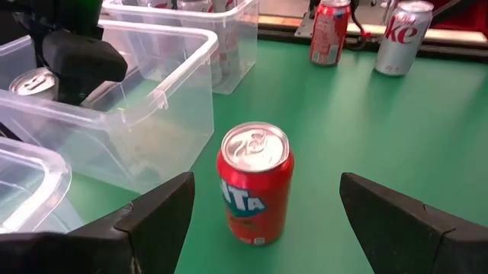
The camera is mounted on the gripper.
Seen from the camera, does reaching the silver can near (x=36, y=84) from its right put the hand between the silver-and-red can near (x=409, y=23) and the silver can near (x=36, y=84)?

yes

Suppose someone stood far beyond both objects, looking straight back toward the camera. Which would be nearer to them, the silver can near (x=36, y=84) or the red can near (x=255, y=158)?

the silver can

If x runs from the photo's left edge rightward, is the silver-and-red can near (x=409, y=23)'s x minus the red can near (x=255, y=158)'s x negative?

no

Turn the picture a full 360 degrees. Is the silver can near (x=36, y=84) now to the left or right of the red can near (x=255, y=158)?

left

